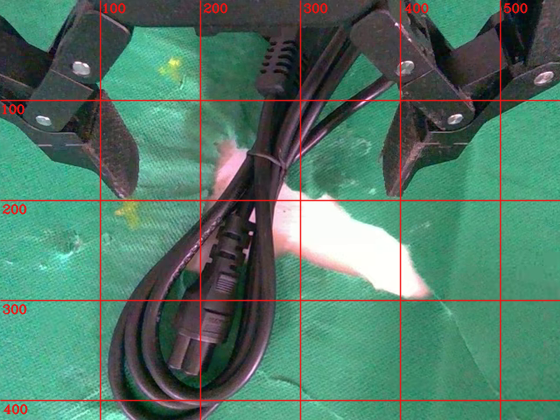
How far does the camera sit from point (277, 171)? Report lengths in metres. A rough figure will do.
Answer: It's about 0.16 metres away.
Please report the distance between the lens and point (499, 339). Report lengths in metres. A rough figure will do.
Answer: Looks like 0.16 metres.
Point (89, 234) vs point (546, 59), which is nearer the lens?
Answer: That would be point (546, 59).
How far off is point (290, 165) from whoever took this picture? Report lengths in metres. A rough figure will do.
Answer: Estimated at 0.16 metres.
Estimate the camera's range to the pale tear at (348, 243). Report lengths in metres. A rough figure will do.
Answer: It's roughly 0.17 metres from the lens.
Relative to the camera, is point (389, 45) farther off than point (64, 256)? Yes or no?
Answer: No
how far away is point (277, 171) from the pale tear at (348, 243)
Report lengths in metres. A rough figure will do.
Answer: Around 0.05 metres, point to point.
